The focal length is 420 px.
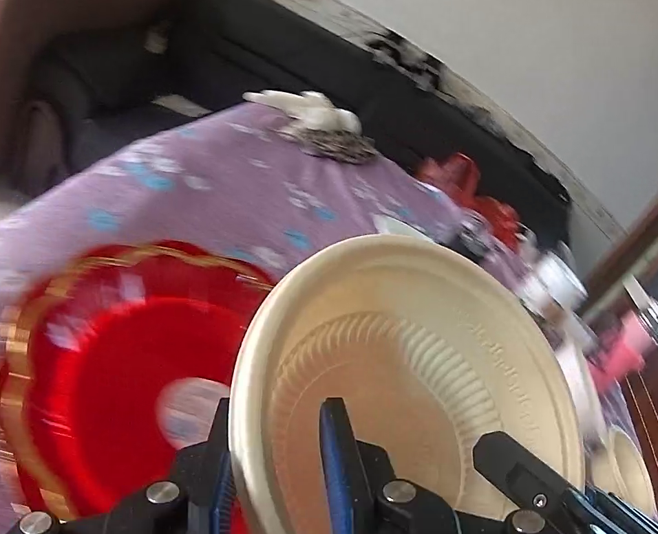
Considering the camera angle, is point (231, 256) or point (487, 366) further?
point (231, 256)

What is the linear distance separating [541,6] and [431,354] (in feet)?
6.11

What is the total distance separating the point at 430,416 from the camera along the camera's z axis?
16.8 centimetres

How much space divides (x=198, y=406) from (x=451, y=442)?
11.2 cm

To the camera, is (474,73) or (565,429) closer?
(565,429)

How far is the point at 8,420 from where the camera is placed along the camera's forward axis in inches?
4.51

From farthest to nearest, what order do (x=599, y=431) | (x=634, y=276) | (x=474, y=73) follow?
(x=474, y=73), (x=634, y=276), (x=599, y=431)

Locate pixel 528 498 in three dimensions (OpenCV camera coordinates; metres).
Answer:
(0.074, 0.081, 0.123)

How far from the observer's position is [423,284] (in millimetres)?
169

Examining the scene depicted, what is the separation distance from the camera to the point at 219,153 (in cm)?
43.3

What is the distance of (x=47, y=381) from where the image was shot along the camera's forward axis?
0.13m

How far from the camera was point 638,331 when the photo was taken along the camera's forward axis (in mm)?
535

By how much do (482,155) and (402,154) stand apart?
1.076 ft

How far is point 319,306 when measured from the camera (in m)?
0.15

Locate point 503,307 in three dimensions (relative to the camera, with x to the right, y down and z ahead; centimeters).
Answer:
(7.5, 1.6, 17.1)

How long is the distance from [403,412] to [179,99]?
1516mm

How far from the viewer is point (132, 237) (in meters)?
0.28

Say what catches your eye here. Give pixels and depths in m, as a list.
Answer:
- cream plate (424, 385): 0.172 m
- red plate (122, 385): 0.154 m
